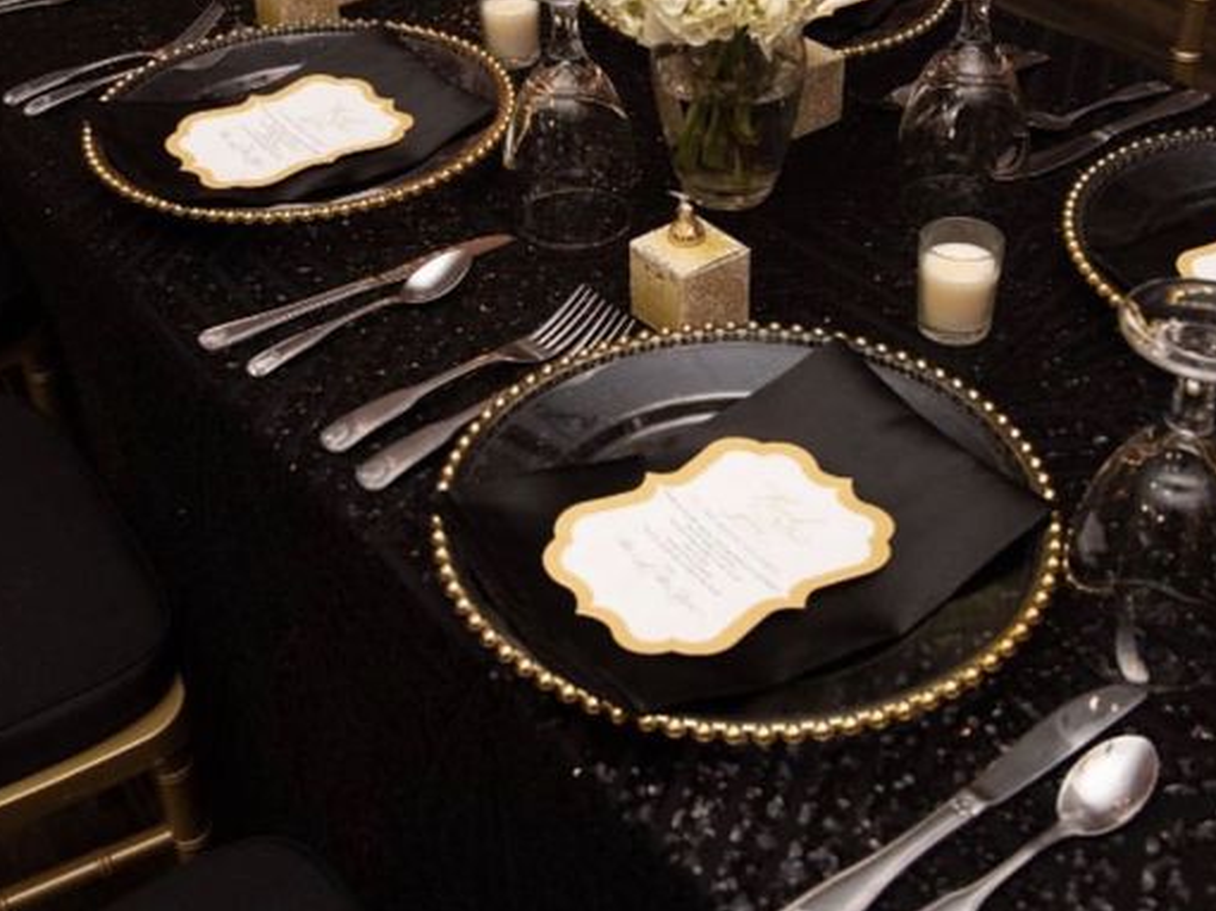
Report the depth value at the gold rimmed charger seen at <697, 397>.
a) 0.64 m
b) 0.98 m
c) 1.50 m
c
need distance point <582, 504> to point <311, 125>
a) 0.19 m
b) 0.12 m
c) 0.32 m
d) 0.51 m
d
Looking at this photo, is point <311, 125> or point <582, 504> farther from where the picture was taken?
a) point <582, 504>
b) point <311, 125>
b
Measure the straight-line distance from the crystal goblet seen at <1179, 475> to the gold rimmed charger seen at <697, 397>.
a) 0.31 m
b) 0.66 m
a
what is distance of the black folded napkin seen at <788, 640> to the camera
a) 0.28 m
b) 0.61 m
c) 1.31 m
c
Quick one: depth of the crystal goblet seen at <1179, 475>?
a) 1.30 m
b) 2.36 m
a
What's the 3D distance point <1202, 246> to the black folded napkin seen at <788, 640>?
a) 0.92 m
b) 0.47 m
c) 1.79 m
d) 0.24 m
b
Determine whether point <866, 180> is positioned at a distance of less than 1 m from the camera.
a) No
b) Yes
a
